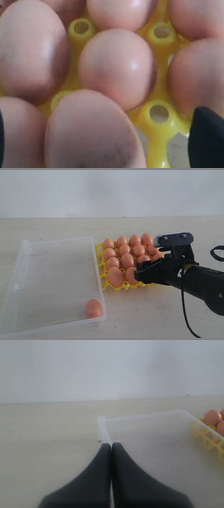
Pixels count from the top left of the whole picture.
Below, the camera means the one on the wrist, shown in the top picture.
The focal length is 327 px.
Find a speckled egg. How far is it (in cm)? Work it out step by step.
Position in the image: (94, 151)
Endpoints: (45, 152), (143, 152)
Span in the image = 143 - 45 = 98 px
Physical span ≈ 4.3 cm
Depth = focal length * physical span / span in the image = 327 * 4.3 / 98 = 14.3 cm
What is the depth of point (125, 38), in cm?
16.4
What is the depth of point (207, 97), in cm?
15.4
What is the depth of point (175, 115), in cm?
16.5
